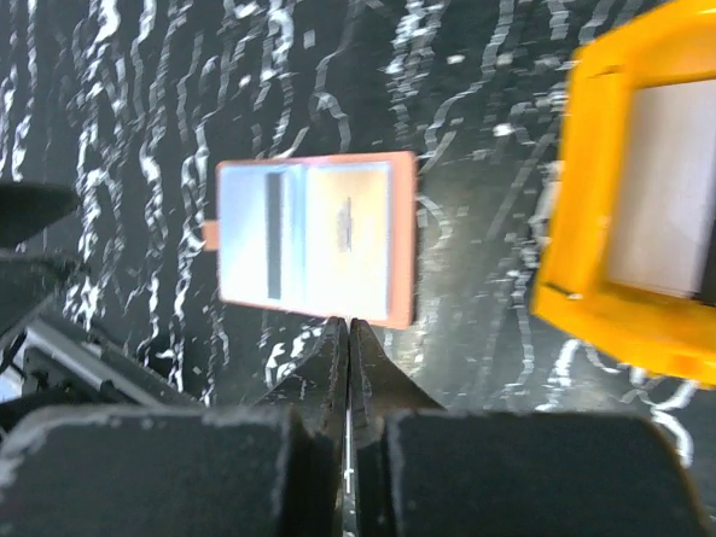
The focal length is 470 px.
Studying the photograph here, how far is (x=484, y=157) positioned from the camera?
0.841ft

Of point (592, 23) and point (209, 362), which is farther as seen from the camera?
point (209, 362)

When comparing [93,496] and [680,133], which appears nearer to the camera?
[93,496]

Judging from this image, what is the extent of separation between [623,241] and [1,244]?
323 millimetres

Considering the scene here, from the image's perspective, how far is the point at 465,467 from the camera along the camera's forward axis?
0.032 m

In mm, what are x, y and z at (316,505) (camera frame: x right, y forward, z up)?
(-5, 56, -29)

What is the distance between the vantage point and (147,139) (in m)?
0.394

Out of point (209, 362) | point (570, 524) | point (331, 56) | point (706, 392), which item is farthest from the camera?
point (209, 362)

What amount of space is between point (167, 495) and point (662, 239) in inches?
8.87

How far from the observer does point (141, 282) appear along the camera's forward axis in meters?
0.415

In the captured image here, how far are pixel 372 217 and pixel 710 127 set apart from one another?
167 millimetres

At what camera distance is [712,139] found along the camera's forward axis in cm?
18.7

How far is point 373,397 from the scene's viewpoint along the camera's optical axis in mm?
85

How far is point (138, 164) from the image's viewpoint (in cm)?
40.3

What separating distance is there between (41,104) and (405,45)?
39.9cm

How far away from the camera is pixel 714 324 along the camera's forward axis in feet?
0.603

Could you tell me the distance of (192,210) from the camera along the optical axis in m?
0.375

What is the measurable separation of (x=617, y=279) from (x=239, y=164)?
0.813 ft

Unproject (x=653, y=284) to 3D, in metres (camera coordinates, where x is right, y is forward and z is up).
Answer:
(0.129, 0.205, -0.007)

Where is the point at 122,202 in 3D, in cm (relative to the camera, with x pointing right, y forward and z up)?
(-21.0, 41.9, 5.9)

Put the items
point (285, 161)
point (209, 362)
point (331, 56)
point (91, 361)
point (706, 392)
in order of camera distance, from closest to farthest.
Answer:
1. point (706, 392)
2. point (331, 56)
3. point (285, 161)
4. point (209, 362)
5. point (91, 361)

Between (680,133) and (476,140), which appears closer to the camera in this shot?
(680,133)

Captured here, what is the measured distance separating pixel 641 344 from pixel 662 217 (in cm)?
6.9
